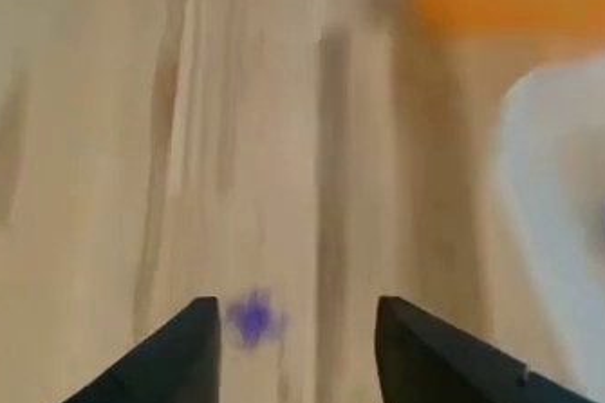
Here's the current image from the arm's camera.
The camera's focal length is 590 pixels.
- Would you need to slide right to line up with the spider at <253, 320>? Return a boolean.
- false
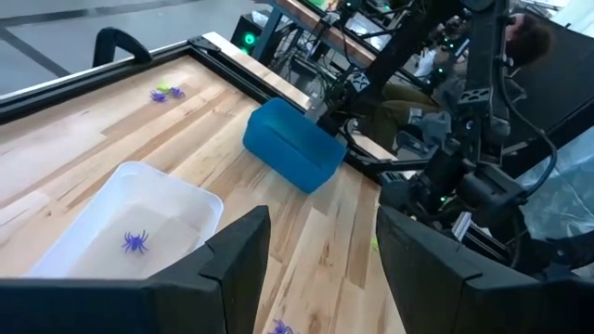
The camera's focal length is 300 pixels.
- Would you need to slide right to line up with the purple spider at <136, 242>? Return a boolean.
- false
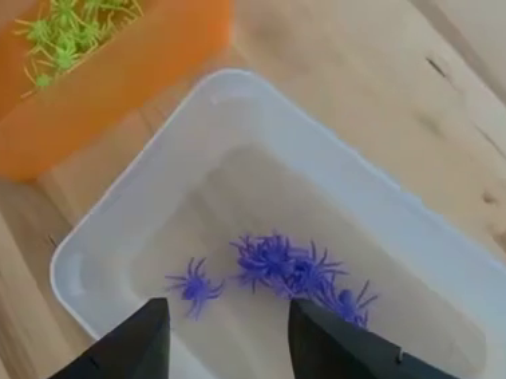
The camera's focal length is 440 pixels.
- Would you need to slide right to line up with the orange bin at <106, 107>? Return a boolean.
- false
